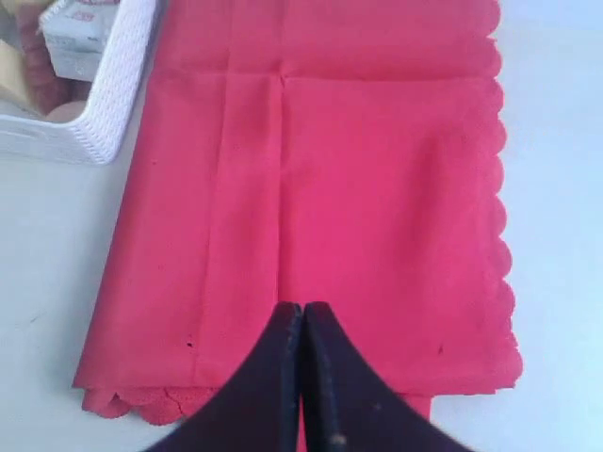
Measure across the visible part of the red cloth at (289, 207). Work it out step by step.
Physical size ≈ 32.5 cm
Endpoints: (120, 213), (497, 200)
Size in the image = √((497 - 120)² + (213 - 200)²) = 377 px
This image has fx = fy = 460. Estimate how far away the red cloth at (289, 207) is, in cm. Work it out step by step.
Depth = focal length × physical size / size in the image = 460 × 32.5 / 377 = 39.7 cm
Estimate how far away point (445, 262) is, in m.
0.384
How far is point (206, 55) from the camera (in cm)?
42.8
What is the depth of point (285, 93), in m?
0.426
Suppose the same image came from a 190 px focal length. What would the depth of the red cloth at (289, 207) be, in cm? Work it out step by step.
Depth = focal length × physical size / size in the image = 190 × 32.5 / 377 = 16.4 cm
